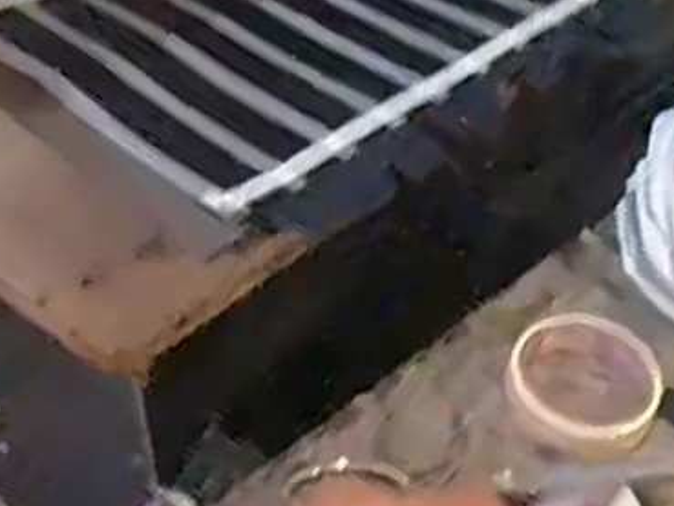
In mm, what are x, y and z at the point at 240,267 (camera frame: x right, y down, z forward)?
(-60, 9, 683)

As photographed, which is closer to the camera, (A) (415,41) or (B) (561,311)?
(B) (561,311)

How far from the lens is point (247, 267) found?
685mm

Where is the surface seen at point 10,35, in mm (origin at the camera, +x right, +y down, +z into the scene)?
(-196, -130, 663)

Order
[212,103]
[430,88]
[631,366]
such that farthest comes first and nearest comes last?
[212,103], [631,366], [430,88]

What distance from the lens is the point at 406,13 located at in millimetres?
872

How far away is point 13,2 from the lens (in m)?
0.655

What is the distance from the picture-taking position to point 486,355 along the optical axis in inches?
27.11

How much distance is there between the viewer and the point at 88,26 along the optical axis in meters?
0.706

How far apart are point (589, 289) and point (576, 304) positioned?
18 mm

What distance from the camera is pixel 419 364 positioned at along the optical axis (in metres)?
0.680

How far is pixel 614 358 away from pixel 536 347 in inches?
1.87

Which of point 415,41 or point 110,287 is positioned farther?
point 415,41

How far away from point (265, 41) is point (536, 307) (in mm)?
281

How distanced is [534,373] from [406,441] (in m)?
0.093

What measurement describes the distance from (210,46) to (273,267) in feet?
0.605

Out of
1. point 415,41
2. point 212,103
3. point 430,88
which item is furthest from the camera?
point 415,41

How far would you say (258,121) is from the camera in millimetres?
828

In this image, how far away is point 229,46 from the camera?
79.3cm

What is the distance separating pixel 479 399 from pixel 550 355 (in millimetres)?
51

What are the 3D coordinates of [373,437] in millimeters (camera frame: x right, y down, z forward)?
(21, 107, 640)

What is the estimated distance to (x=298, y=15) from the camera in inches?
32.32

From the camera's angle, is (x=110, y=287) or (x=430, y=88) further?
(x=110, y=287)
